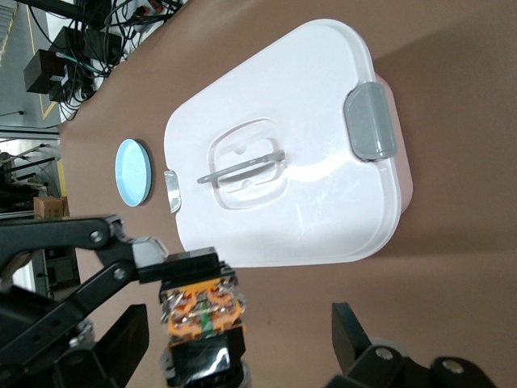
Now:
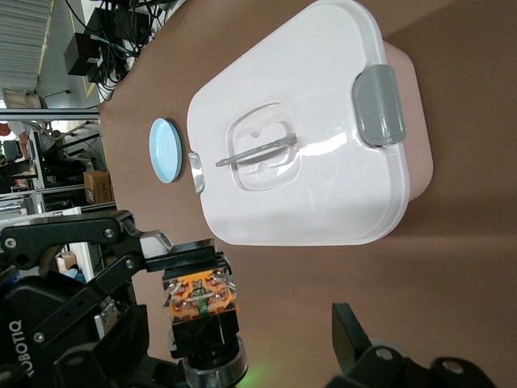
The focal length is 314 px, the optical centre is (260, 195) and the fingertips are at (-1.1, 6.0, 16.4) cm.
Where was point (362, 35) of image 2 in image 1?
[353, 54]
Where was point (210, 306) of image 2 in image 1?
[216, 321]
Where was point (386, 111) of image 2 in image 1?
[379, 127]
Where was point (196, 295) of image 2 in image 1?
[200, 309]
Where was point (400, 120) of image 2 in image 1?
[391, 135]
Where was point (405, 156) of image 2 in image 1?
[396, 170]
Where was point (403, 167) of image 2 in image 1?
[395, 181]
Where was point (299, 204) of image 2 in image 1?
[286, 221]
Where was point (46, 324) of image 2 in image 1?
[8, 351]
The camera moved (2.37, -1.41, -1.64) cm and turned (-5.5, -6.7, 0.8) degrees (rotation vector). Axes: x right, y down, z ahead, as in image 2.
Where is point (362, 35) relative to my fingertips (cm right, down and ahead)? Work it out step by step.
Same point in image 1: (353, 54)
Lens distortion: small
With the camera's turn undone = (353, 54) rotated by (5.5, 6.7, -0.8) degrees = (398, 7)
Shift in x = 398 - 362 = 36 px
Pixels from centre = 398 - 260 = 138 px
Depth = (focal length * move right - pixels from centre * move ahead) / shift = (314 * 2.37 - 138 * (-1.64)) / 36 = (744.18 - (-226.32)) / 36 = 970.5 / 36 = 27.0 cm
Right of the camera ~ 8.8 cm
Down from the camera ~ -14.0 cm
From the fingertips = (right, down, depth) - fingertips = (8.8, -14.0, 27.0) - (-1.1, 6.0, 16.4) = (9.9, -20.0, 10.6) cm
Between the fingers? no
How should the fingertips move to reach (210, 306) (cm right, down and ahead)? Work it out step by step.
Same point in image 1: (216, 321)
Lens distortion: small
With the camera's turn undone = (216, 321) rotated by (5.5, 6.7, -0.8) degrees = (255, 287)
Shift in x = 255 - 210 = 45 px
Pixels from centre = 255 - 260 = -5 px
Depth = (focal length * move right - pixels from centre * move ahead) / shift = (314 * 2.37 - (-5) * (-1.64)) / 45 = (744.18 - 8.2) / 45 = 735.98 / 45 = 16.4 cm
Right of the camera = (x - centre x) * depth / focal length = (210 - 260) * 16.4 / 314 = -2.6 cm
Down from the camera = (y - centre y) * depth / focal length = (306 - 195) * 16.4 / 314 = 5.8 cm
From the fingertips = (right, down, depth) - fingertips = (-2.6, 5.8, 16.4) - (-1.1, 6.0, 16.4) = (-1.5, -0.2, 0.0) cm
Between the fingers? yes
